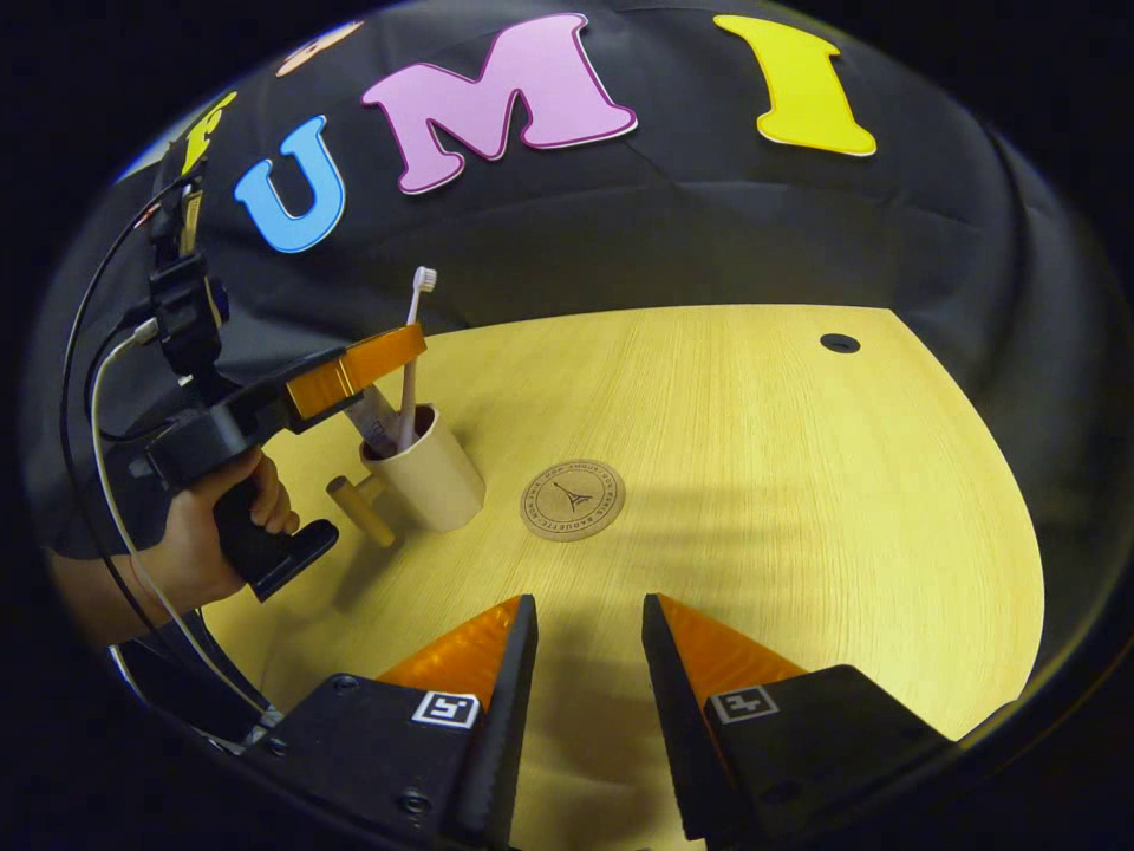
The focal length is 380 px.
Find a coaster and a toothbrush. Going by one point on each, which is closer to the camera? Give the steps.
Coaster: at (575, 492), depth ≈ 31.9 cm
Toothbrush: at (408, 411), depth ≈ 27.0 cm
Comparison: 27.0 < 31.9
Closer to the camera: toothbrush
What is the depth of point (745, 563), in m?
0.22
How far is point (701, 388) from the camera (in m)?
0.39
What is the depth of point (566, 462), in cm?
35.2
